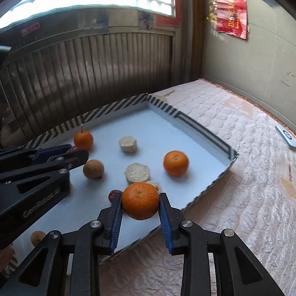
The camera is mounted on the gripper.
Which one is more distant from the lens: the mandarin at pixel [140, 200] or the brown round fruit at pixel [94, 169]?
the brown round fruit
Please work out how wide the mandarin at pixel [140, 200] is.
3 cm
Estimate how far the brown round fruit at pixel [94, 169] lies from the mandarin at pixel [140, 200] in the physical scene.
9 cm
